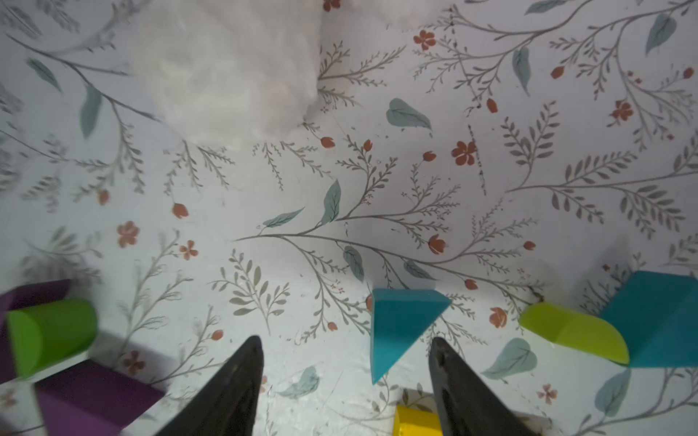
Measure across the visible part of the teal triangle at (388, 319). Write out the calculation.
Physical size ≈ 2.9 cm
Opposite edges: (371, 304), (413, 343)
Size in the image = √((413 − 371)² + (343 − 304)²) = 57 px
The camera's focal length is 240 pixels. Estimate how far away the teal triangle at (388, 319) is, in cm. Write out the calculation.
Distance = focal length × physical size ÷ size in the image = 240 × 2.9 ÷ 57 = 12.2 cm
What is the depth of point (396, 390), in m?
0.152
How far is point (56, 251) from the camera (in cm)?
17.0
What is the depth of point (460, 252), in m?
0.159
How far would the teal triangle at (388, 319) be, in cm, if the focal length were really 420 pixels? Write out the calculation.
Distance = focal length × physical size ÷ size in the image = 420 × 2.9 ÷ 57 = 21.4 cm
